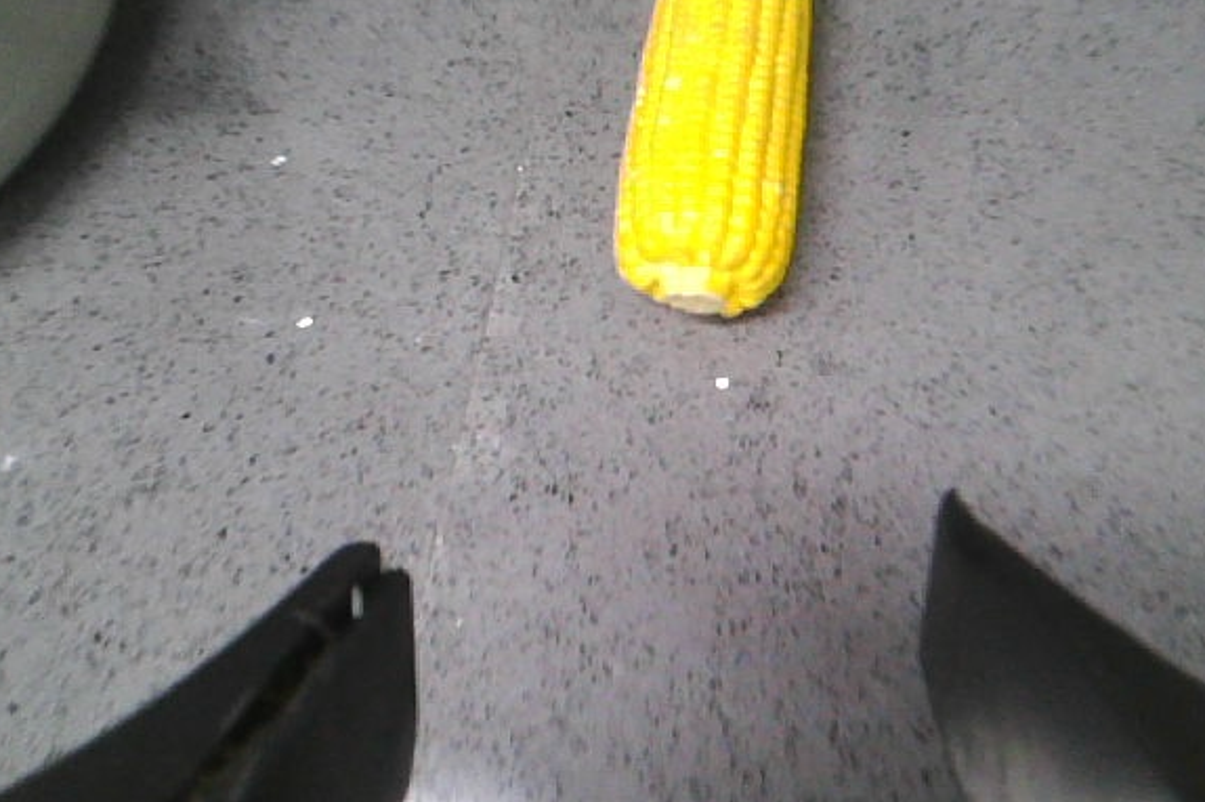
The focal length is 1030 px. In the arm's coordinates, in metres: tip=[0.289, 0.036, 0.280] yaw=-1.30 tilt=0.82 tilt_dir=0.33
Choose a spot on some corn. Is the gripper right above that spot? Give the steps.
Corn: pixel (712, 162)
Where the gripper would land: (712, 739)
Error right in the picture ≈ 0.008 m
Error up in the picture ≈ 0.140 m
Picture right, in the arm's axes = (cos(yaw), sin(yaw)) = (cos(-1.30), sin(-1.30)) = (0.267, -0.964)
Picture up, in the arm's axes = (-sin(yaw), cos(yaw)) = (0.964, 0.267)
Move = error right · picture right + error up · picture up = 0.008 · (0.267, -0.964) + 0.140 · (0.964, 0.267) = (0.137, 0.030) m
New position = tip + move = (0.289, 0.036) + (0.137, 0.030) = (0.426, 0.066) m
Distance to move = √(0.137² + 0.030²) = 0.140 m
Lined up (within 0.02 m)? 0.140 ≥ 0.02, so no
